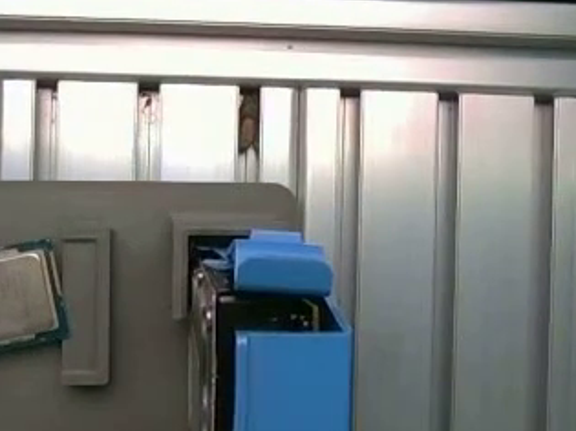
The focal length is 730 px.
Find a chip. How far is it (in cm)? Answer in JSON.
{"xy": [6, 298], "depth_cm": 26.3}
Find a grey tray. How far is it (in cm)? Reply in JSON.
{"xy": [110, 430], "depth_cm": 27.7}
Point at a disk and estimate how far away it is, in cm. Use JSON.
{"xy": [284, 395], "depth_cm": 12.7}
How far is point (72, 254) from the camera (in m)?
0.268
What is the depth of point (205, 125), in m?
0.287
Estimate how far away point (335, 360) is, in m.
0.128
